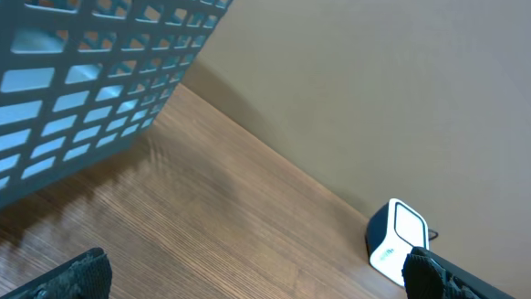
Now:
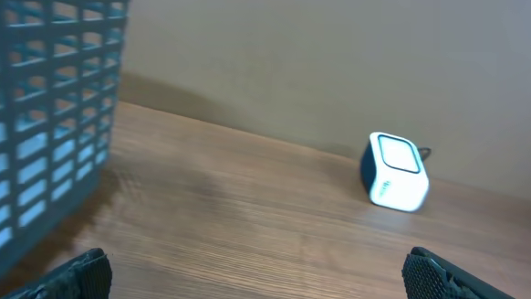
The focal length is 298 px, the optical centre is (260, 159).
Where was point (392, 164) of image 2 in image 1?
[401, 234]
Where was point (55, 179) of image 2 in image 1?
[107, 129]
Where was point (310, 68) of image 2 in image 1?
[356, 115]
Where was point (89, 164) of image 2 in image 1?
[136, 125]
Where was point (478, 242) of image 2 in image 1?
out of view
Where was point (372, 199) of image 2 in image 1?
[371, 261]
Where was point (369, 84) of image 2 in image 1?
[404, 151]
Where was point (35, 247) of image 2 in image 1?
[59, 182]
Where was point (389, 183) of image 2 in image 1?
[392, 251]
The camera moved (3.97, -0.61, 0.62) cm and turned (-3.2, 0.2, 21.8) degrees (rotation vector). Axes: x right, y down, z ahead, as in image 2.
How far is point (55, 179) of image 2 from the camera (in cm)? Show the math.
In image 1: (107, 129)
Lens distortion: small
Without the rotation = (107, 129) rotated by (3.2, -0.2, -21.8) degrees = (102, 172)
Shift in x = 102 - 55 = 47 px
Pixels from centre = 102 - 260 = -158 px
Depth = (focal length × move right - pixels from centre × move ahead) / shift = (298 × 3.97 - (-158) × 0.62) / 47 = (1183.06 - (-97.96)) / 47 = 1281.02 / 47 = 27.3 cm
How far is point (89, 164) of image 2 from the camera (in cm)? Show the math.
In image 1: (136, 125)
Lens distortion: small
Without the rotation = (136, 125) rotated by (3.2, -0.2, -21.8) degrees = (127, 157)
Shift in x = 127 - 89 = 38 px
Pixels from centre = 127 - 260 = -133 px
Depth = (focal length × move right - pixels from centre × move ahead) / shift = (298 × 3.97 - (-133) × 0.62) / 38 = (1183.06 - (-82.46)) / 38 = 1265.52 / 38 = 33.3 cm
